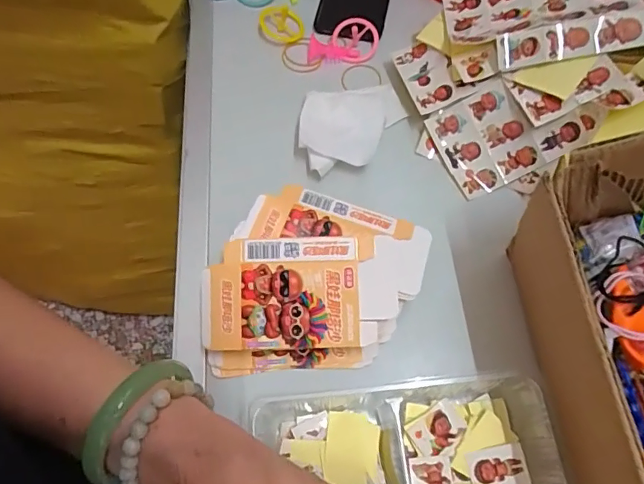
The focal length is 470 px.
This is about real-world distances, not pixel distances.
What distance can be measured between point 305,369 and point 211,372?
0.076 m

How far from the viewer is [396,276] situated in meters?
0.367

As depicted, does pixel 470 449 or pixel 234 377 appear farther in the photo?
pixel 234 377

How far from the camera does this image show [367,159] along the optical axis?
448 mm

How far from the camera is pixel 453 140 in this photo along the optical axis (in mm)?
456

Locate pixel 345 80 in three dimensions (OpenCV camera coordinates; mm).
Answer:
(25, -173, 505)

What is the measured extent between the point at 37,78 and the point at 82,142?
0.367 feet

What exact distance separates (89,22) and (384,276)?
0.408 meters

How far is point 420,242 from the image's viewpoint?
39.0 centimetres

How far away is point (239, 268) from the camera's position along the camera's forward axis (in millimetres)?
360

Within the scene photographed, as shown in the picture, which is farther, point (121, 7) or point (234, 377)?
point (121, 7)

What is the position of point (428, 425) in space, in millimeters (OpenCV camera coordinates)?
(78, 135, 346)

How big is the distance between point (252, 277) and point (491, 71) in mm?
288

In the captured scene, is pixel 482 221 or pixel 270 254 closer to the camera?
pixel 270 254

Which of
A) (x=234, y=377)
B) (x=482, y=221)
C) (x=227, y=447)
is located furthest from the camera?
(x=482, y=221)

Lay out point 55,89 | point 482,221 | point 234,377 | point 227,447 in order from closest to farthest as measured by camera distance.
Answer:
point 227,447 → point 234,377 → point 482,221 → point 55,89

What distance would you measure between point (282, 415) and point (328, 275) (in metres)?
0.115

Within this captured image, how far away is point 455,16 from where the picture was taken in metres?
0.470

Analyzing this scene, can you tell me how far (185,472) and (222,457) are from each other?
0.062 feet

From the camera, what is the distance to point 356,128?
45.5 cm

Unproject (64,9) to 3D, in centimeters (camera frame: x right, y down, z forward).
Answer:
(-26.1, -23.6, 47.8)

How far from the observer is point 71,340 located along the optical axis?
29.3 centimetres

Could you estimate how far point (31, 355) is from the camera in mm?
278
